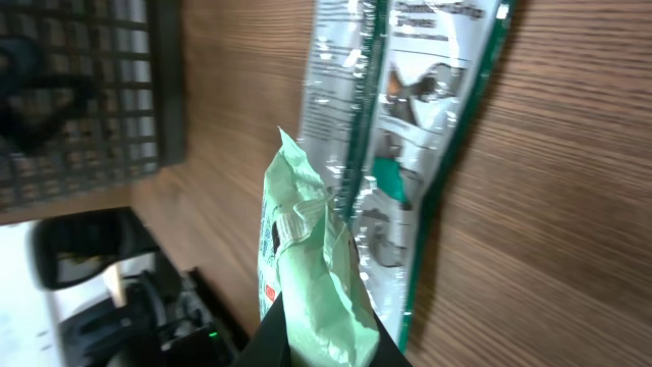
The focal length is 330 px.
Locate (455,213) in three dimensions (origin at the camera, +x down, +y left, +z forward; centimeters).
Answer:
(1.8, -7.8, 19.4)

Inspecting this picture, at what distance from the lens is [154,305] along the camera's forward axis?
216.4 cm

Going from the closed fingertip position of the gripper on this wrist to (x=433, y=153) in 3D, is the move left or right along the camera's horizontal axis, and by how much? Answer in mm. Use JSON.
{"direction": "right", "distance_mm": 60}

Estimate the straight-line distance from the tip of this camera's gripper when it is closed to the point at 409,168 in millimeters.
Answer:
114

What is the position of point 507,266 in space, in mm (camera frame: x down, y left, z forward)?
(45, -99, 176)

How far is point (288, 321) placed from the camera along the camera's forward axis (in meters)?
0.072

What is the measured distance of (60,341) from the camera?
7.207 feet

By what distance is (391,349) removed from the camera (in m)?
0.061

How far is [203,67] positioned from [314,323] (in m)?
0.406

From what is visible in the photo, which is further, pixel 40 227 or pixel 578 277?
pixel 40 227

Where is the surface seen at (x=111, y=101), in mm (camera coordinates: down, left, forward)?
(-103, 266, 413)

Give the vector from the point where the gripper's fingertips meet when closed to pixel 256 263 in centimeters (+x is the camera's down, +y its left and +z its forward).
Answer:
(6.0, 7.8, 29.5)

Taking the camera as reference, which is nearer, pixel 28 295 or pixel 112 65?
pixel 112 65

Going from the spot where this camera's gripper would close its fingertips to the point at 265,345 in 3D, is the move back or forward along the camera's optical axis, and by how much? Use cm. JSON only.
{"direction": "back", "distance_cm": 3.2}

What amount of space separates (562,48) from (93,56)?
0.457 m

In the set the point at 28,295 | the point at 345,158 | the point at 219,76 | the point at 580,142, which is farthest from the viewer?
the point at 28,295

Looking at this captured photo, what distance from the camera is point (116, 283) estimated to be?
2006mm

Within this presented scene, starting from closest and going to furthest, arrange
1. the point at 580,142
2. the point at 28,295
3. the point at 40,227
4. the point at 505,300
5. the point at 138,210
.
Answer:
the point at 580,142
the point at 505,300
the point at 138,210
the point at 40,227
the point at 28,295

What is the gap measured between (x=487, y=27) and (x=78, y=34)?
42.6 centimetres

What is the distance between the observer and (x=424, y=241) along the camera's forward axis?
20.3cm

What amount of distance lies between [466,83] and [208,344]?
0.422m

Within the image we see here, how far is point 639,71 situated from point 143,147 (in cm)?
49.6

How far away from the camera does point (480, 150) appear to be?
0.177 metres

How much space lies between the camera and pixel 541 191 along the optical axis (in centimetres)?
15.9

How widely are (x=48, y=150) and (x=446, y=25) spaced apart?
438mm

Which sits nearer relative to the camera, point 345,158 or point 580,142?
point 580,142

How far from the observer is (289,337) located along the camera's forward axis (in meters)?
0.072
